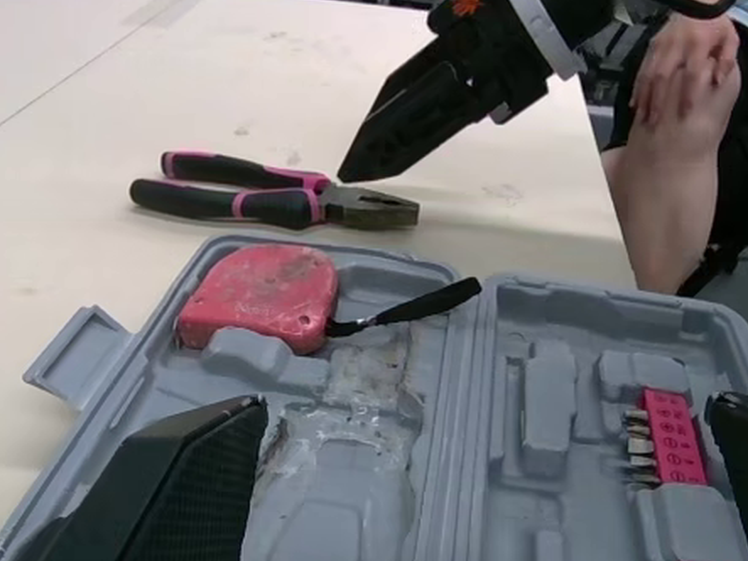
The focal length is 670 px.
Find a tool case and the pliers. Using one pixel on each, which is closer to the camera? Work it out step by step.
Tool case: pixel (451, 509), depth ≈ 20.8 cm
Pliers: pixel (294, 200), depth ≈ 35.1 cm
Depths: 20.8 < 35.1
Answer: tool case
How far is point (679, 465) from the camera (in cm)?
22.6
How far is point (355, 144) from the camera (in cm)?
32.8
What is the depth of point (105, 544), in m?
0.061
